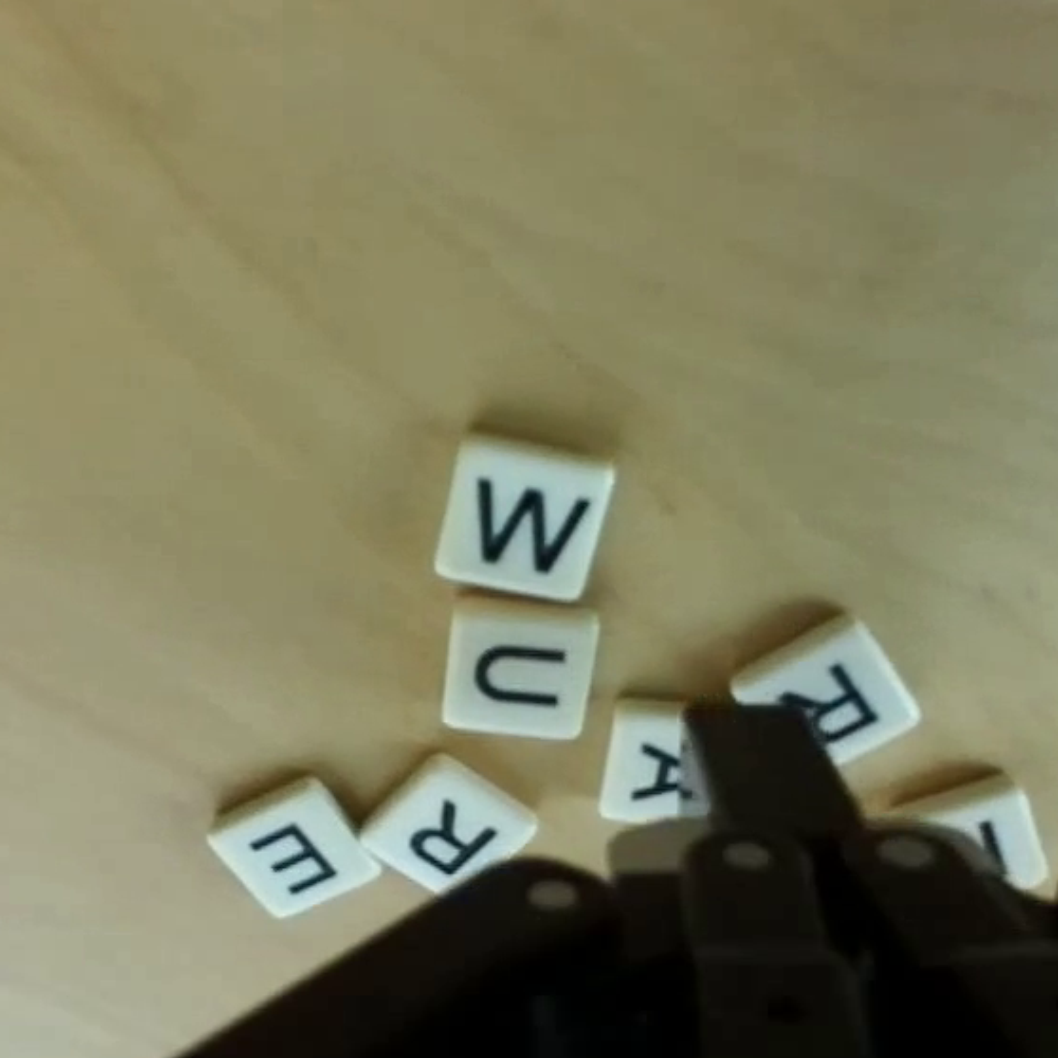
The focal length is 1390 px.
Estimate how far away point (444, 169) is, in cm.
14.9
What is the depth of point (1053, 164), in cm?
14.8
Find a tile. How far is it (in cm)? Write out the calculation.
Pixel: (524, 505)
Edges: (449, 504), (597, 535)
Apparent span = sqrt((597 - 449)**2 + (535 - 504)**2) = 151 px
True span ~ 1.8 cm
Depth = focal length * true span / apparent span = 1390 * 1.8 / 151 = 16.6 cm
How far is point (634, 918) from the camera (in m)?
0.13
